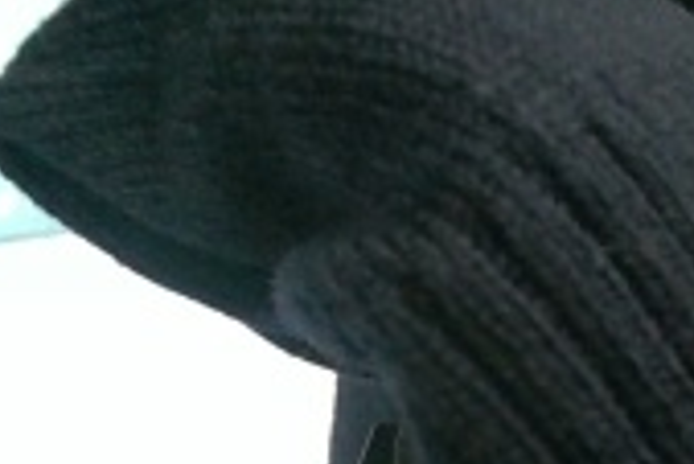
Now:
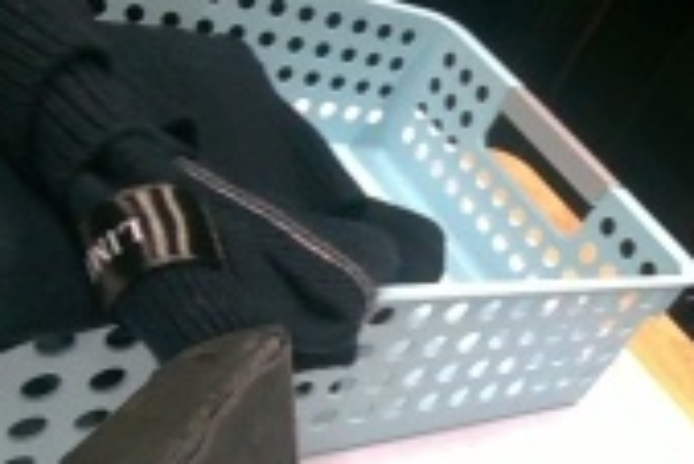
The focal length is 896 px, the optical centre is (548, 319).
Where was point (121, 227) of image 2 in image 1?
out of view
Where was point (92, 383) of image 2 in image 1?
out of view
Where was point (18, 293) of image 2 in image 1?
out of view
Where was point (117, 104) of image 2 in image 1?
out of view
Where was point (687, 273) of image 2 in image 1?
hidden
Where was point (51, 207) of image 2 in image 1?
out of view
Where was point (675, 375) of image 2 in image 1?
hidden
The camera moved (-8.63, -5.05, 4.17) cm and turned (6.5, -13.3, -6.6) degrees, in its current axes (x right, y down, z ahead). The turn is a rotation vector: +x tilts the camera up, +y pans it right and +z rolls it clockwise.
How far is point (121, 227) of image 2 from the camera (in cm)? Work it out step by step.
Match in image 1: out of view, so can't triangulate
Estimated depth ≈ 15.3 cm
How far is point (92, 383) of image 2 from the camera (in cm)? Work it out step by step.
Match in image 1: out of view, so can't triangulate
Estimated depth ≈ 21.7 cm
